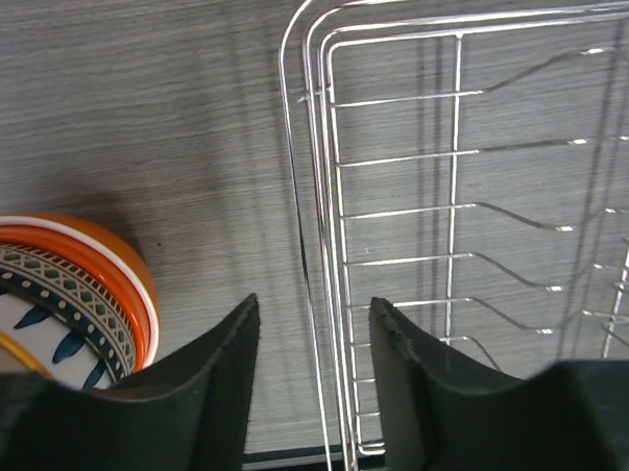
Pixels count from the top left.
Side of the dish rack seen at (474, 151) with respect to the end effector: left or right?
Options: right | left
right

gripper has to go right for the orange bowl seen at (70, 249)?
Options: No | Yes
No

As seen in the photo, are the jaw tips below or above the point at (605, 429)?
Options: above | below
above

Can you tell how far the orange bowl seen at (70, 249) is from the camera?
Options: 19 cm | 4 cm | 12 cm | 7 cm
19 cm

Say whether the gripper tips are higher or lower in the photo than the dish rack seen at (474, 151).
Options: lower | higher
lower

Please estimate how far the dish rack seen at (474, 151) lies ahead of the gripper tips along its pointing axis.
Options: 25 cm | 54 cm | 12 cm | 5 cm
12 cm

